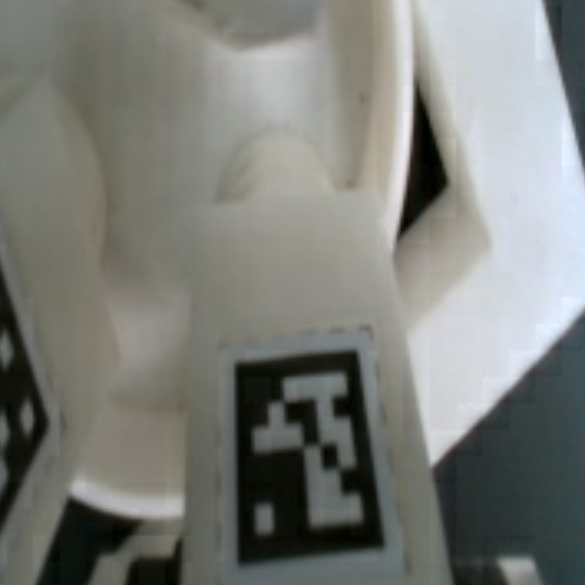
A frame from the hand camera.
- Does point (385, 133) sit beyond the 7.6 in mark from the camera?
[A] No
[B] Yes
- A
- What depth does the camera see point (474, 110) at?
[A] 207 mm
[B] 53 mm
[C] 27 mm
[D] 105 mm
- D
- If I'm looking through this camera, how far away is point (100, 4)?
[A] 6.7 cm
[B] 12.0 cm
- B
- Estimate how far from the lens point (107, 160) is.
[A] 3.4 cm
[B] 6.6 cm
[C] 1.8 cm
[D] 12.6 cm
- D
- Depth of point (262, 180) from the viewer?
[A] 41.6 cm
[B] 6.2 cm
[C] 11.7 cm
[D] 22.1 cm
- C
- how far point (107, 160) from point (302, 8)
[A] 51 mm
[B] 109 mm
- A
